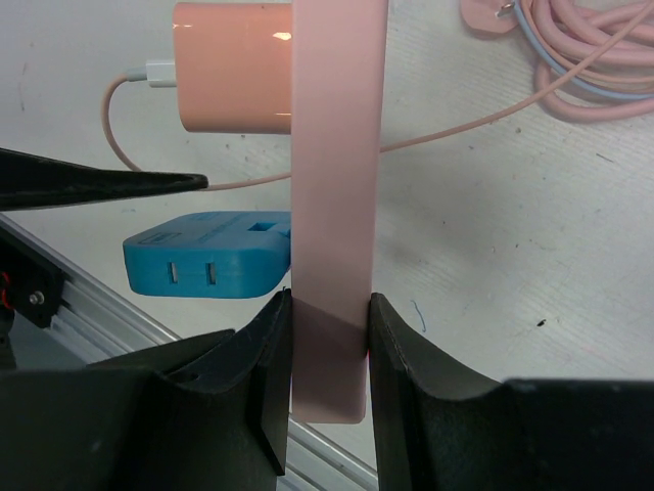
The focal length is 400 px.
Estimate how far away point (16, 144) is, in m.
0.374
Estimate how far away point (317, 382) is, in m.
0.142
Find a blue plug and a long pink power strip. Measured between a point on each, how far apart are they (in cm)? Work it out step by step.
Blue plug: at (215, 255), depth ≈ 12.4 cm
Long pink power strip: at (339, 35), depth ≈ 11.3 cm
Offset in the image plane ≈ 7.3 cm
Depth offset = 12.4 - 11.3 = 1.1 cm
Total distance = sqrt(offset in the image plane^2 + depth offset^2) = sqrt(7.3^2 + 1.1^2) = 7.4 cm
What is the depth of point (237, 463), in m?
0.065
